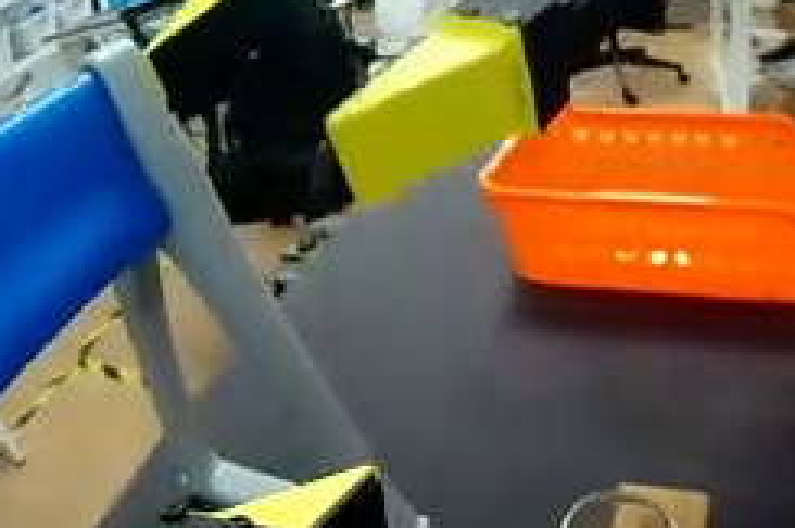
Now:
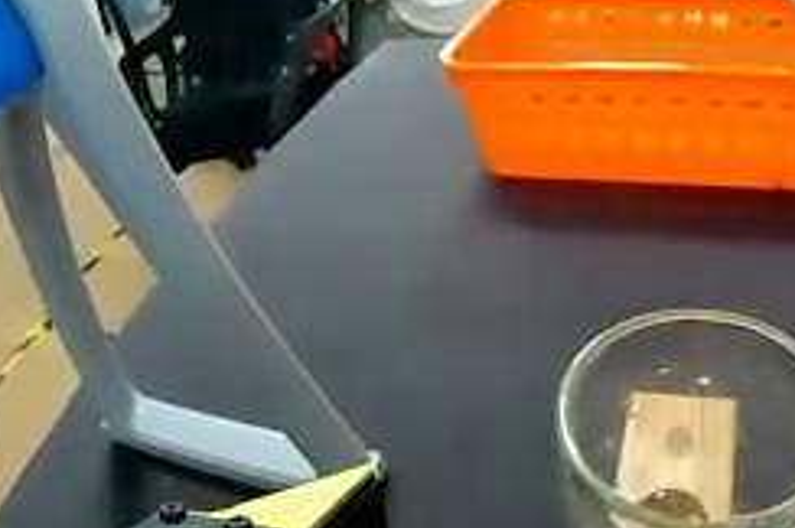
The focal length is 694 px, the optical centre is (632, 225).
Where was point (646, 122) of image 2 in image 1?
[657, 243]
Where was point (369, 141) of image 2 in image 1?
[414, 239]
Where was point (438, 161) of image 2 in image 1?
[477, 268]
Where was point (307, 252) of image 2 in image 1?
[362, 341]
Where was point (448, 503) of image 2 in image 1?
out of view
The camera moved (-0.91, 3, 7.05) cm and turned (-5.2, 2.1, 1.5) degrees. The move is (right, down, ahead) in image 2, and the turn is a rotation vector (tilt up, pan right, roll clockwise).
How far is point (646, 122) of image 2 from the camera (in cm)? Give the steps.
Match in image 1: (657, 243)
Lens distortion: small
Without the rotation = (657, 243) rotated by (5.2, -2.1, -1.5) degrees = (631, 180)
Parallax in y = 180 - 122 = 58 px
Pixels from centre = 180 - 225 = -45 px
Depth = (focal length · move down - pixels from centre · move ahead) / parallax = (694 · 3 - (-45) · 7.05) / 58 = (2082 - (-317.25)) / 58 = 2399.25 / 58 = 41.4 cm
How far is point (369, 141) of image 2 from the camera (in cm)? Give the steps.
Match in image 1: (414, 239)
Lens distortion: too large to triangulate
Depth by eye ≈ 51.3 cm
